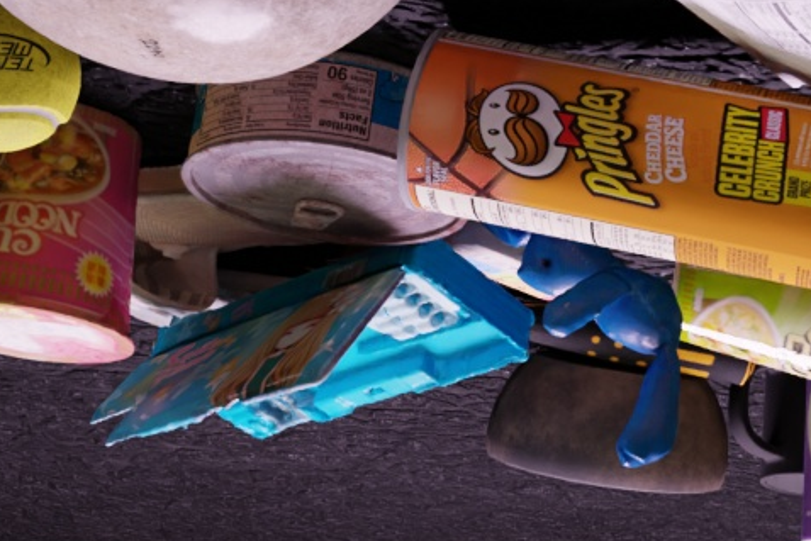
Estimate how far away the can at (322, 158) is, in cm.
71.2
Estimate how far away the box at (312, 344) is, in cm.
82.8
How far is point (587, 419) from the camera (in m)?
1.004
